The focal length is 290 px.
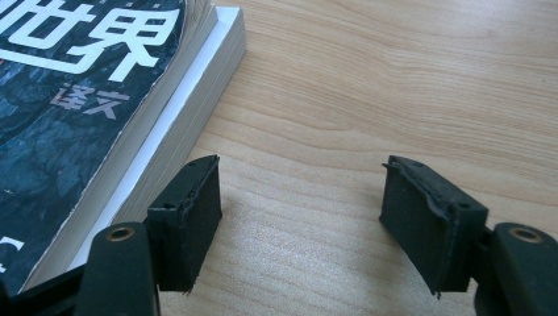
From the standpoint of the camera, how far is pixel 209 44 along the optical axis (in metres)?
0.121

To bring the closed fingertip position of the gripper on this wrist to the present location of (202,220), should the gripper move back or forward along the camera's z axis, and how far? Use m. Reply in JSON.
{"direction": "back", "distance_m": 0.037}

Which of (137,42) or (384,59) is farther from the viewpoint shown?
(384,59)

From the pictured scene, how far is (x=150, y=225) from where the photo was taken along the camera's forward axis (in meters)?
0.064

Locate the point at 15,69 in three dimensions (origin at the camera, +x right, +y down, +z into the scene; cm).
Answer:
(-10.0, -3.4, 10.8)

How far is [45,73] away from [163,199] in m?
0.084

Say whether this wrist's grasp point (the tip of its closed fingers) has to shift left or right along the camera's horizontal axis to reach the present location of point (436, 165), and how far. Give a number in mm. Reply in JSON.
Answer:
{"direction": "right", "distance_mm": 55}

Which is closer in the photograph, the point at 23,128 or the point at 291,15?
the point at 23,128

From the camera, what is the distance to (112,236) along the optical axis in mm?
62

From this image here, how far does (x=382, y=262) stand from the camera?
9.7cm

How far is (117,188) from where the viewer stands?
88 millimetres

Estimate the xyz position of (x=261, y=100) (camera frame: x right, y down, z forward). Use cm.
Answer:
(-0.8, -2.7, 13.4)

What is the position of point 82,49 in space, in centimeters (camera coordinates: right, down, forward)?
(-7.8, -4.3, 11.3)

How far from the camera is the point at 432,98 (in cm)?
13.4

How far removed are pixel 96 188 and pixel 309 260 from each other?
0.070 meters

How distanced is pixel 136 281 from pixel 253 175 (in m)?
0.068

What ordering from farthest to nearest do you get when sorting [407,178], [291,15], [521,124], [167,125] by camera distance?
1. [291,15]
2. [521,124]
3. [167,125]
4. [407,178]

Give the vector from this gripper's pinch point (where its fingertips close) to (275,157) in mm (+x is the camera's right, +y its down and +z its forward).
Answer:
(-10, -7, 6)

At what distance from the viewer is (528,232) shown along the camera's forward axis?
0.196ft

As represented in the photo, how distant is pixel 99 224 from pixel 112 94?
0.148ft

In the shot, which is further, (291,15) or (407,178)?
(291,15)

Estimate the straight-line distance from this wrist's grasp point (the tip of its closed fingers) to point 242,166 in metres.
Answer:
0.024

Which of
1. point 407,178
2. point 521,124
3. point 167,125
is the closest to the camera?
point 407,178

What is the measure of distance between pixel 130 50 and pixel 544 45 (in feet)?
0.671

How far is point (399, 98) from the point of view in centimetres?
13.4

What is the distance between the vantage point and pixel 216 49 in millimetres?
120

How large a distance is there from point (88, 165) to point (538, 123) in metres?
0.178
